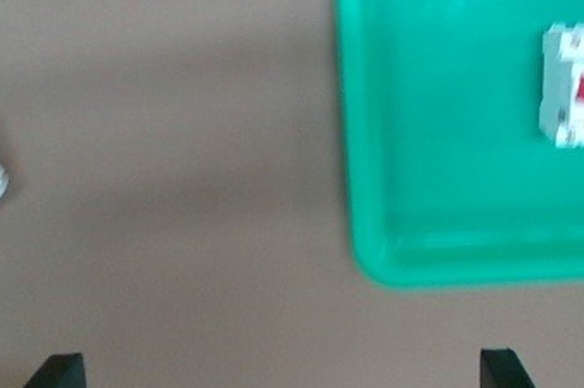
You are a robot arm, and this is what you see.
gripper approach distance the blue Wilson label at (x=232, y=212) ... Blue Wilson label not found
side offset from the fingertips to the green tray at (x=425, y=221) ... Right by 9 cm
